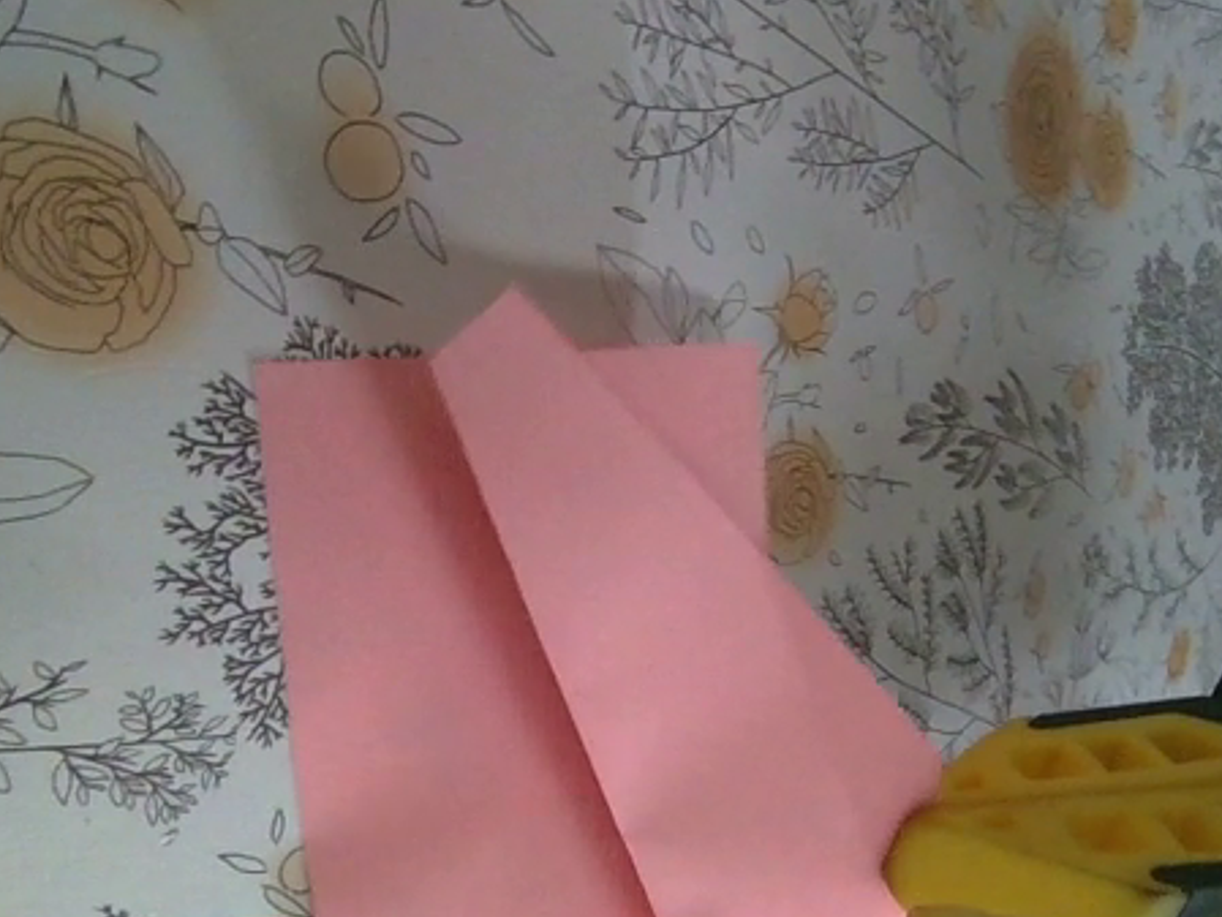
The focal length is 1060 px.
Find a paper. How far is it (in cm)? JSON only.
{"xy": [556, 659], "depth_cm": 16.3}
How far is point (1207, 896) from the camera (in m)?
0.142
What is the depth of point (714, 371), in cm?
19.5
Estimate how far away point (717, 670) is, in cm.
16.8
